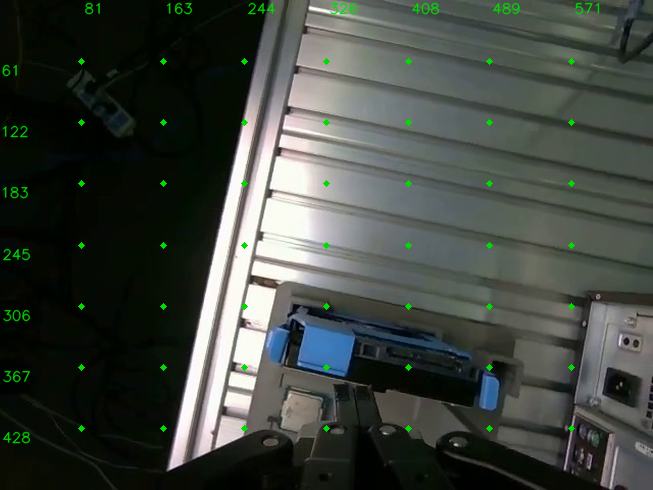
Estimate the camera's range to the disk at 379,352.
20.7 centimetres.
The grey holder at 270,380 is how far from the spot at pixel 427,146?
25.0 centimetres.
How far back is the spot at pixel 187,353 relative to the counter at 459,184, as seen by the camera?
78.7 centimetres.
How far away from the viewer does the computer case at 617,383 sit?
31.9 centimetres.
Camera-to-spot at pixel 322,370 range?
20.1 centimetres.
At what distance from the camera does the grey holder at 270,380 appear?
34.6 centimetres.
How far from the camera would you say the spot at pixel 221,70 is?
119.6 centimetres.
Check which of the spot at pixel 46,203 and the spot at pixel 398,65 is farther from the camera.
The spot at pixel 46,203.
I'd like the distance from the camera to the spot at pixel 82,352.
114.6 centimetres.
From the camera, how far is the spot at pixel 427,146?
36.7 centimetres.
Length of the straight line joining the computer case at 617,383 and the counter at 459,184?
20.6 centimetres.
